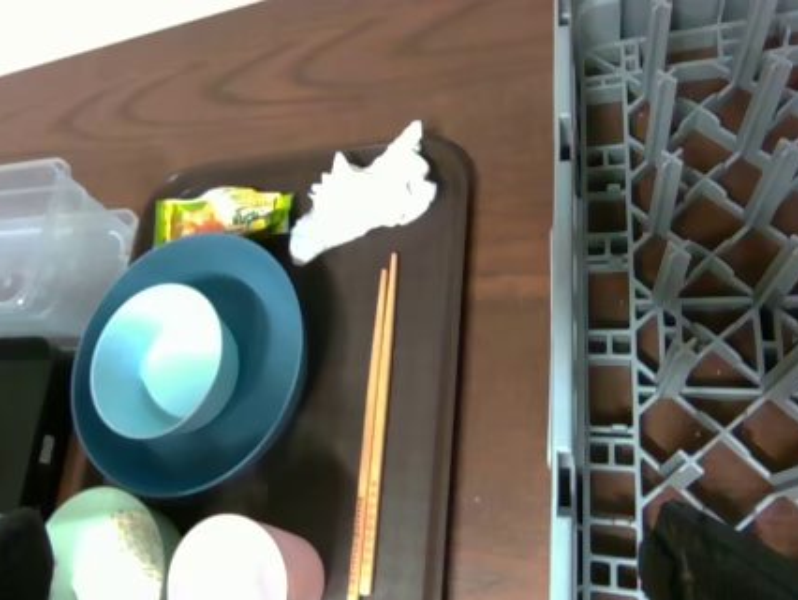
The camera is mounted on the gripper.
If this image were spun half a turn, would the gripper appear left of the yellow-green snack wrapper?
yes
If a robot misplaced the yellow-green snack wrapper onto the tissue's location, which direction in the image fixes it, left or right?
left
